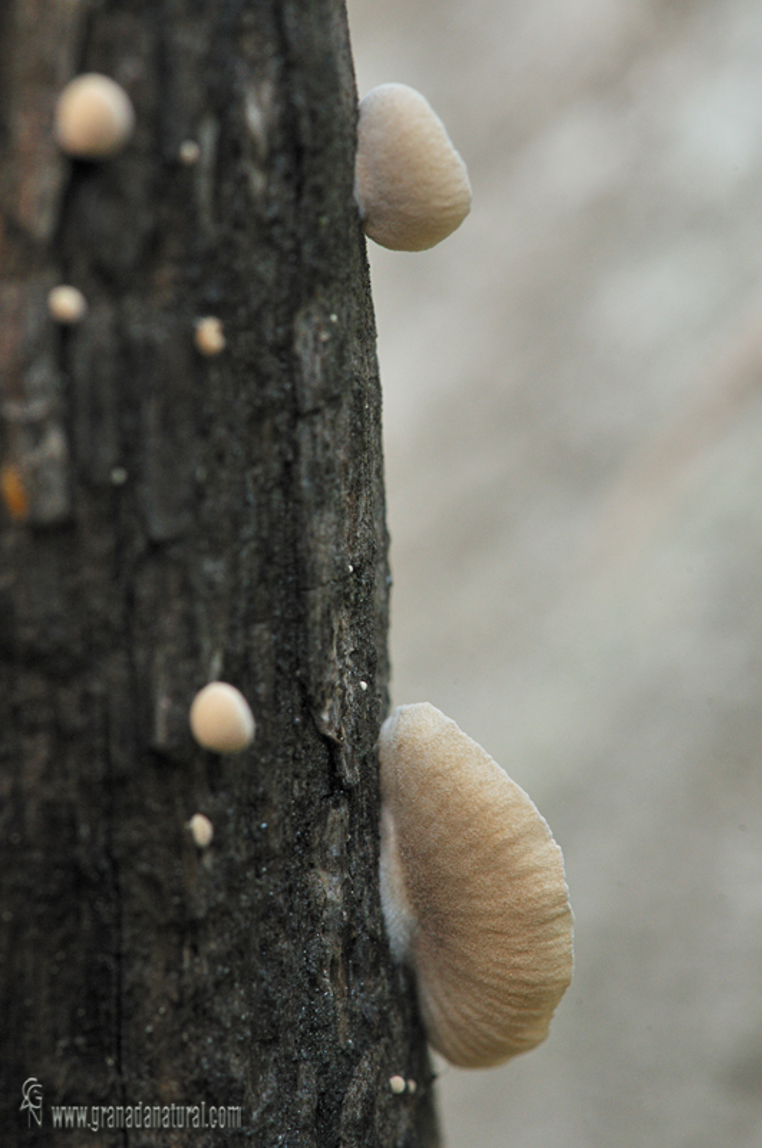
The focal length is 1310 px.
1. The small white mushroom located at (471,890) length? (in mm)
Around 15mm long.
